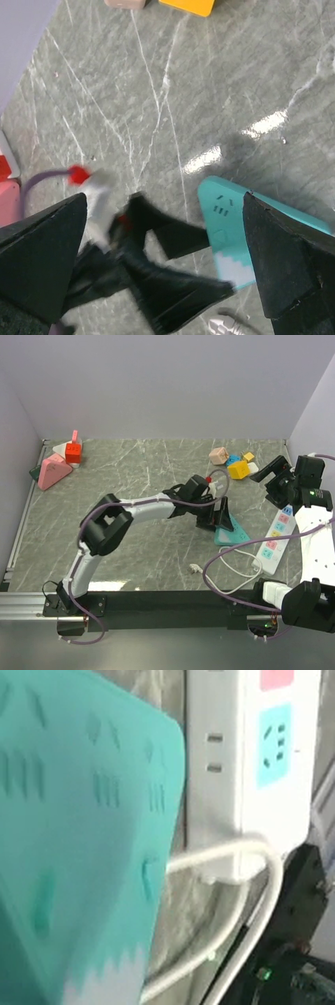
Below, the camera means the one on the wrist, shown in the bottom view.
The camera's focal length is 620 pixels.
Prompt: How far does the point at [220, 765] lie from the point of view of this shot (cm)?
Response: 27.3 centimetres.

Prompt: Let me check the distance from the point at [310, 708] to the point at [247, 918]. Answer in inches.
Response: 4.9 inches.

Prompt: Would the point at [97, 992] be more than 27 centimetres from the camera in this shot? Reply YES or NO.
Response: NO.

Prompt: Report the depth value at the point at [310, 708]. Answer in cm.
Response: 31.5 centimetres.

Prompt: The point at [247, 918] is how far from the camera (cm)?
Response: 36.9 centimetres.

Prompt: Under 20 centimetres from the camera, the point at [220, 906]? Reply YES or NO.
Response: NO.

